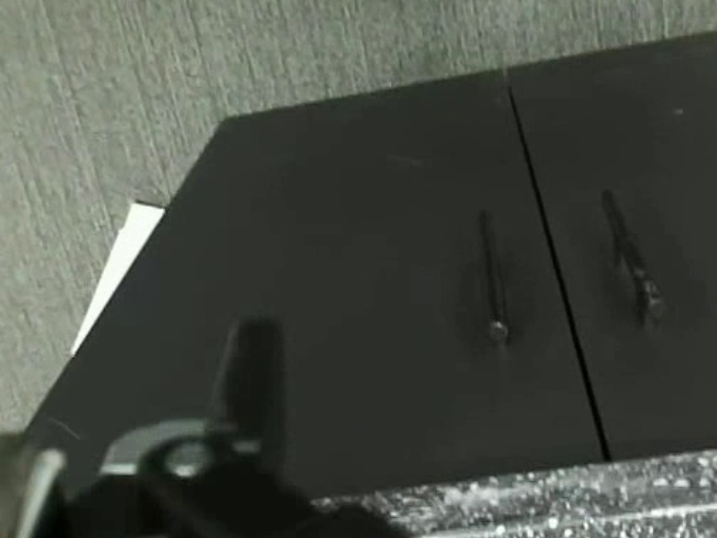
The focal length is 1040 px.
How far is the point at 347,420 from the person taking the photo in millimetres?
523

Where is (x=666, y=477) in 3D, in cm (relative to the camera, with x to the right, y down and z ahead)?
(12.5, 8.5, 42.2)

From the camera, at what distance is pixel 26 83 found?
49.06 inches

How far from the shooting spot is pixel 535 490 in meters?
0.43

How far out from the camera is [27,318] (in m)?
1.37

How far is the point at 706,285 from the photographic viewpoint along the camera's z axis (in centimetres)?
57.2

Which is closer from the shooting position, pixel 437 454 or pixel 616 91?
pixel 437 454

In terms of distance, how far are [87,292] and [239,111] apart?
320 millimetres

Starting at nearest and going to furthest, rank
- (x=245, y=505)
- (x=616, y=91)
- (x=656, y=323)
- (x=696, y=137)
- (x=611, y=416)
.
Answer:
1. (x=245, y=505)
2. (x=611, y=416)
3. (x=656, y=323)
4. (x=696, y=137)
5. (x=616, y=91)

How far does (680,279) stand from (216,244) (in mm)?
373

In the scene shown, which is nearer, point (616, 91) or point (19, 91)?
point (616, 91)

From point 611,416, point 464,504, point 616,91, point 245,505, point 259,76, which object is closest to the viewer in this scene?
point 245,505

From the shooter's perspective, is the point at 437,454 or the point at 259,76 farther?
the point at 259,76

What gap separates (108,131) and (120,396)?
0.71 metres

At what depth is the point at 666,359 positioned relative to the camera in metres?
0.51

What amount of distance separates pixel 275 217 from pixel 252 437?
2.393 feet

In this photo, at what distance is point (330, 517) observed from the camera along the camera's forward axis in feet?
0.33

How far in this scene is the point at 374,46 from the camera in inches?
46.59

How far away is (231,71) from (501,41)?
31.3 centimetres

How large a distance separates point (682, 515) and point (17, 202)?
1.07 meters

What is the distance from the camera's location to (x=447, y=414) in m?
0.51

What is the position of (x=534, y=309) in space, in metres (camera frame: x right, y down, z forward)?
(0.100, 0.023, 0.589)

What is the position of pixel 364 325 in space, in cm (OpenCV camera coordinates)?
(0.4, 3.3, 61.9)
